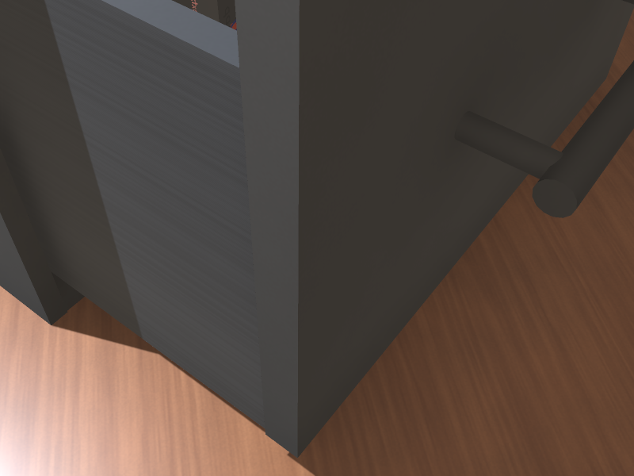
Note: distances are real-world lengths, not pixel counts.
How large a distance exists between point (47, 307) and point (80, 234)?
4.2 centimetres

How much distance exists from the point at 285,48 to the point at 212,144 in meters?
0.037

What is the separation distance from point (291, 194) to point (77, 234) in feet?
0.356

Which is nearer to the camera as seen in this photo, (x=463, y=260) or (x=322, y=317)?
(x=322, y=317)

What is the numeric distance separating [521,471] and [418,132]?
115mm

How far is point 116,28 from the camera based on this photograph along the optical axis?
13.2cm

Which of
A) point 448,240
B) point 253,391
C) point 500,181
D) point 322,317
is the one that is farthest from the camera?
point 500,181

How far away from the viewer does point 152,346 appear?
24.0 centimetres

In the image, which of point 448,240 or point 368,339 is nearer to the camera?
point 368,339

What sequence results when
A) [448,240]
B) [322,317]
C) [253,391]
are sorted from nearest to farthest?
1. [322,317]
2. [253,391]
3. [448,240]

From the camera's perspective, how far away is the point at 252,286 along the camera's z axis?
0.531ft

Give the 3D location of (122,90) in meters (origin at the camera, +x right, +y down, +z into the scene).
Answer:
(-0.039, -0.030, 0.144)

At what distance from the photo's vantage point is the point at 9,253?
0.222 metres

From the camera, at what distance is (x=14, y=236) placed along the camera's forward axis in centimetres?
21.1

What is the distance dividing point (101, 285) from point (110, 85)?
0.096 meters

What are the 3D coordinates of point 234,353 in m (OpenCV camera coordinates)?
(-0.022, 0.031, 0.192)

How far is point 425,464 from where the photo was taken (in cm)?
21.5

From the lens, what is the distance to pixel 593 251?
0.893 feet

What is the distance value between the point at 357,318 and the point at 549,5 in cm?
10.1

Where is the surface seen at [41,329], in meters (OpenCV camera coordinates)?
(-0.094, 0.031, 0.243)

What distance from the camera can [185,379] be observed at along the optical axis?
9.13 inches

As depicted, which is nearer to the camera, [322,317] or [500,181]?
[322,317]

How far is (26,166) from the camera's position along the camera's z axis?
8.01 inches
